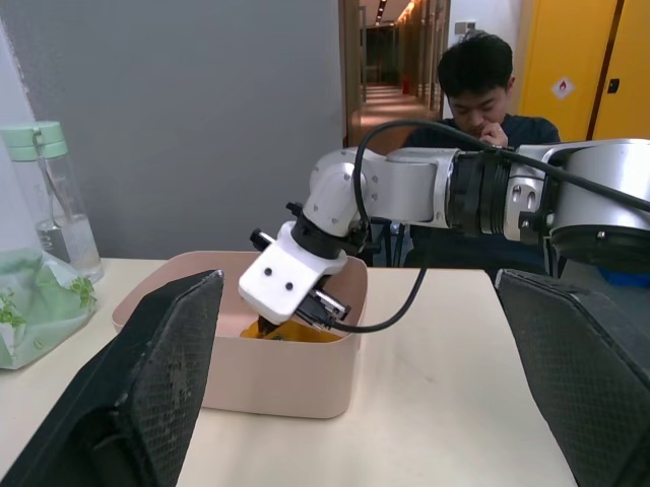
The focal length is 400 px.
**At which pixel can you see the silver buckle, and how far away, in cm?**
silver buckle not found

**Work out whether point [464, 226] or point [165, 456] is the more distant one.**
point [464, 226]

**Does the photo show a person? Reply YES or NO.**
YES

